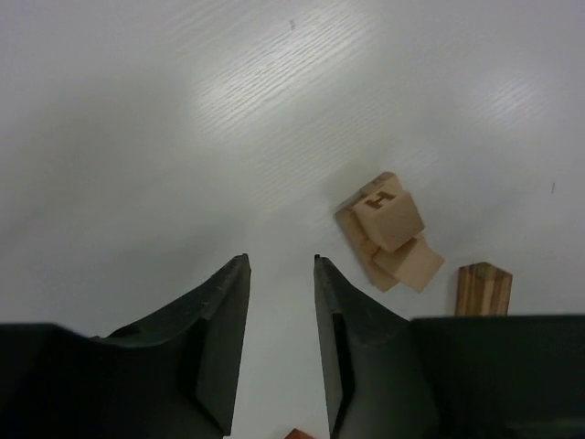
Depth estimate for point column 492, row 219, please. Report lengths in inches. about 12.2 in
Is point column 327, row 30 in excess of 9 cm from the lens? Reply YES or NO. YES
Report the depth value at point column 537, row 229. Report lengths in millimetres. about 330 mm
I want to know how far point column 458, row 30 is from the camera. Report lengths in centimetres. about 25.0 cm
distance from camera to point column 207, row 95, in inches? about 8.4 in
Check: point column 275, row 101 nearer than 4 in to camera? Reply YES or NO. NO
